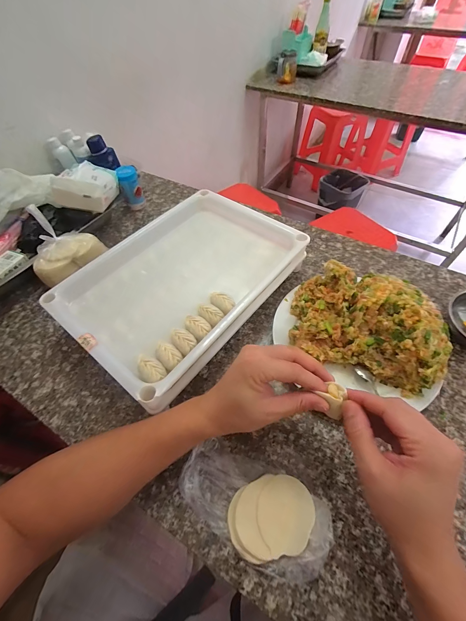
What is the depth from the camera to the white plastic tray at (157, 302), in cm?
46.0
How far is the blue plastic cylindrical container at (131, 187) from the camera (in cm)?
64.3
